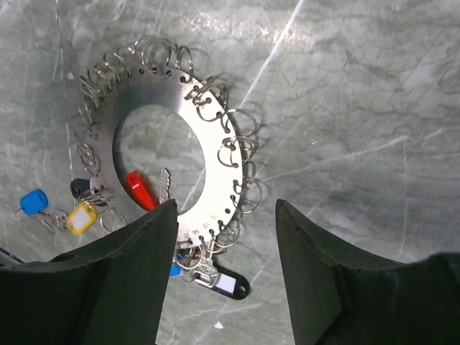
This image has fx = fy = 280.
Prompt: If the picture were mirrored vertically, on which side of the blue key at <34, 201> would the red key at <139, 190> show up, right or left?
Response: right

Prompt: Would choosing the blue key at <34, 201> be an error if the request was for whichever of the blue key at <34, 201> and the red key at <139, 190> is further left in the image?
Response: no

